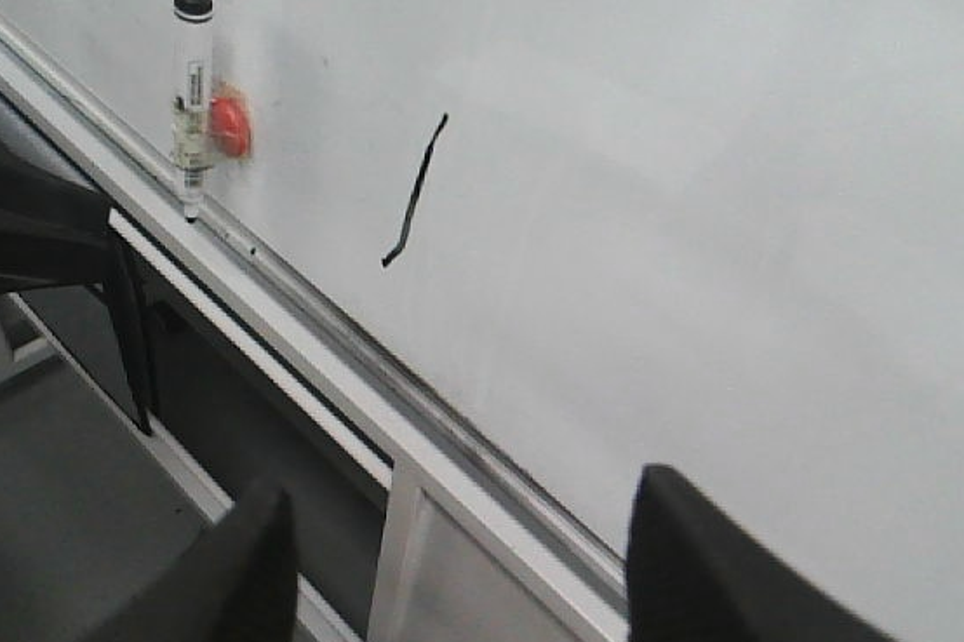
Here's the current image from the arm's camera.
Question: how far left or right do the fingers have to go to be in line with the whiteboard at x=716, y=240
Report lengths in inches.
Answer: It comes to 2.7 inches right.

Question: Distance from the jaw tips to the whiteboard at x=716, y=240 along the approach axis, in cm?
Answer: Around 12.6 centimeters forward.

